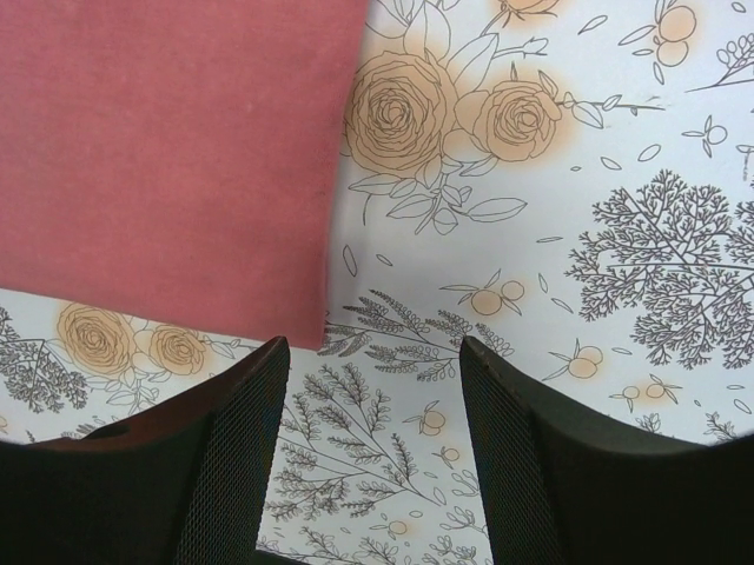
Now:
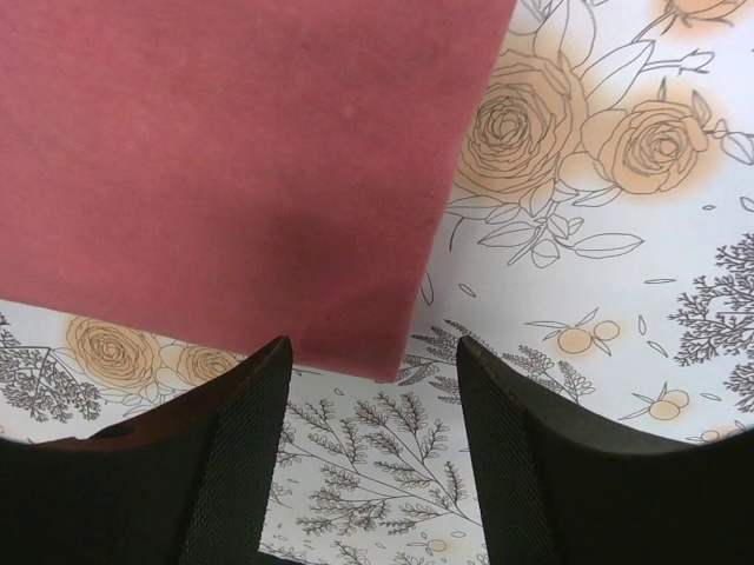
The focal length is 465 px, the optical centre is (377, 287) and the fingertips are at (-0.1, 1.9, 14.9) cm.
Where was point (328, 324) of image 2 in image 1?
[255, 296]
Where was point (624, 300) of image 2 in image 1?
[522, 260]
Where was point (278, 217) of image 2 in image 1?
[205, 200]
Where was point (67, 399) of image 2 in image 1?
[59, 389]
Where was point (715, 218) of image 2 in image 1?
[583, 177]
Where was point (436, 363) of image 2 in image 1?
[368, 332]
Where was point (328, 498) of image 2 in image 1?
[291, 479]
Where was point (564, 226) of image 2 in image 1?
[457, 195]
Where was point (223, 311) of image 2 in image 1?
[169, 287]
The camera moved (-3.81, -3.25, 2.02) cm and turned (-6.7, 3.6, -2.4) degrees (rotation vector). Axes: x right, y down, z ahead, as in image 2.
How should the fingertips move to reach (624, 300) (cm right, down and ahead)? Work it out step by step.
Same point in image 1: (522, 260)
Lens distortion: small
Without the rotation = (522, 260) rotated by (6.7, -3.6, 2.4) degrees = (494, 211)
Parallax in x = 494 - 624 = -130 px
Pixels from centre = 494 - 377 = 117 px
Depth = (focal length · move right - pixels from centre · move ahead) / parallax = (465 · (-3.81) - 117 · 2.02) / (-130) = (-1771.65 - 236.34) / (-130) = -2007.99 / (-130) = 15.4 cm
Right of the camera = (x - centre x) · depth / focal length = (624 - 377) · 15.4 / 465 = 8.2 cm
Down from the camera = (y - centre y) · depth / focal length = (300 - 287) · 15.4 / 465 = 0.4 cm
From the fingertips = (right, down, depth) - fingertips = (8.2, 0.4, 15.4) - (-0.1, 1.9, 14.9) = (8.3, -1.5, 0.5) cm
Between the fingers? no
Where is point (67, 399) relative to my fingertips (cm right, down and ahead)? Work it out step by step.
Same point in image 1: (59, 389)
Lens distortion: small
Without the rotation = (59, 389) rotated by (6.7, -3.6, 2.4) degrees = (17, 322)
Parallax in y = 322 - 399 = -77 px
Pixels from centre = 322 - 287 = 35 px
Depth = (focal length · move down - pixels from centre · move ahead) / parallax = (465 · (-3.25) - 35 · 2.02) / (-77) = (-1511.25 - 70.7) / (-77) = -1581.95 / (-77) = 20.5 cm
Right of the camera ≈ -13.9 cm
Down from the camera ≈ 5.0 cm
From the fingertips = (right, down, depth) - fingertips = (-13.9, 5.0, 20.5) - (-0.1, 1.9, 14.9) = (-13.8, 3.1, 5.6) cm
Between the fingers? no
